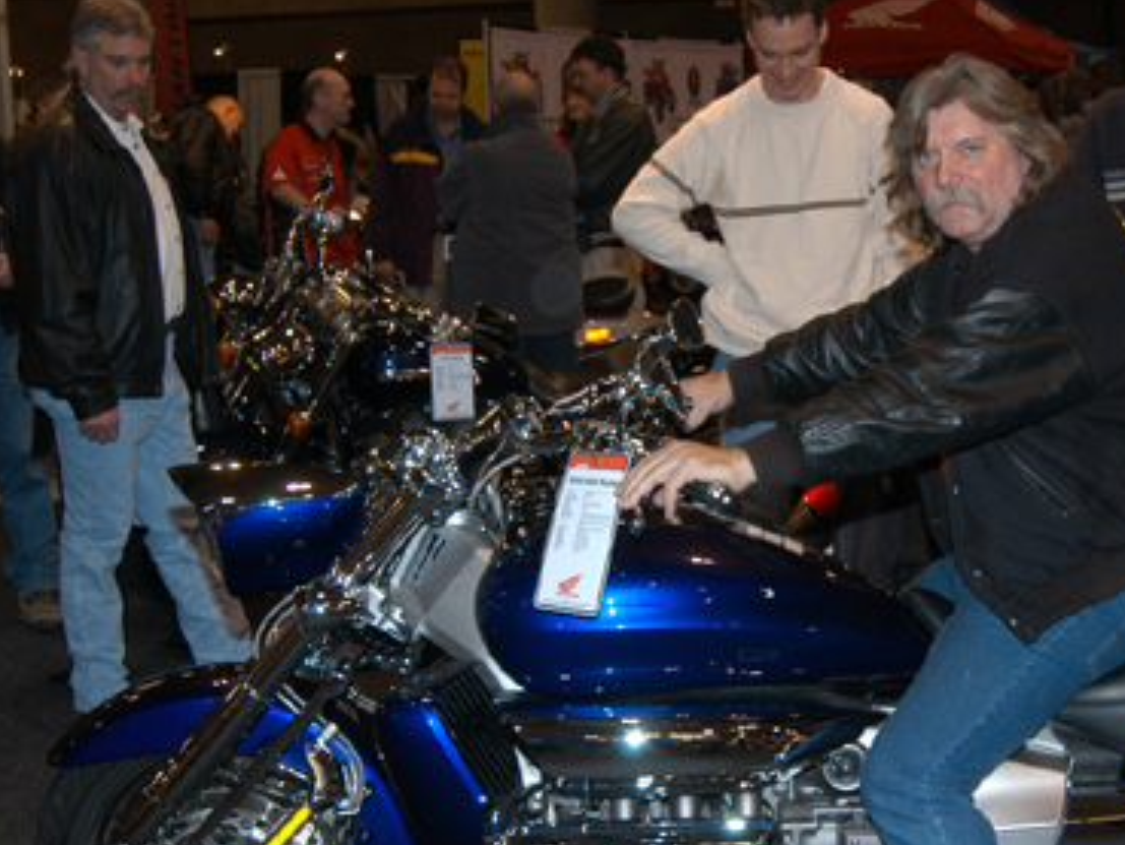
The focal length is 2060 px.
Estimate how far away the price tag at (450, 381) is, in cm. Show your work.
Endpoints: (451, 342), (454, 421)
Actual span ≈ 18.5 cm
Span in the image = √((454 − 451)² + (421 − 342)²) = 79 px
Depth = focal length × actual span ÷ span in the image = 2060 × 18.5 ÷ 79 = 482.4 cm
